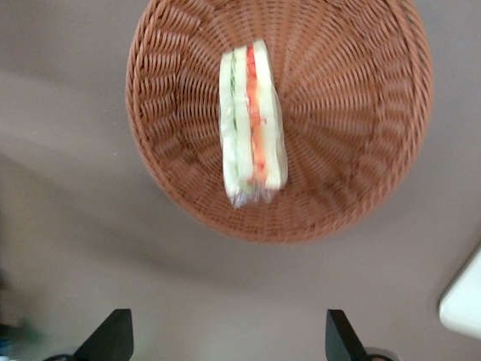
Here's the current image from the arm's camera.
If you stood in front of the camera looking at it, would the basket at (356, 127) be on your right?
A. yes
B. no
B

To slide the basket at (356, 127) toward the centre of the photo, which side of it should I push, right or left?
A. right
B. left
A

